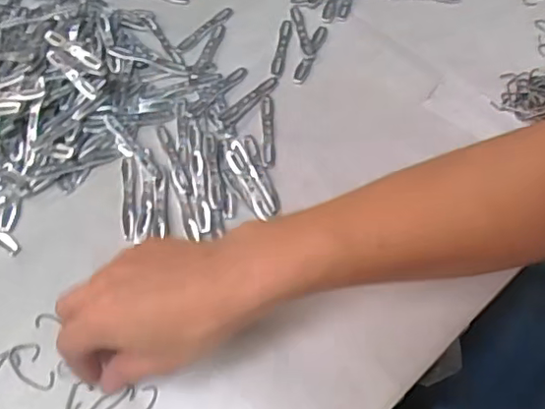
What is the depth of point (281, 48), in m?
0.489
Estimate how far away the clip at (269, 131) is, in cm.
43.8
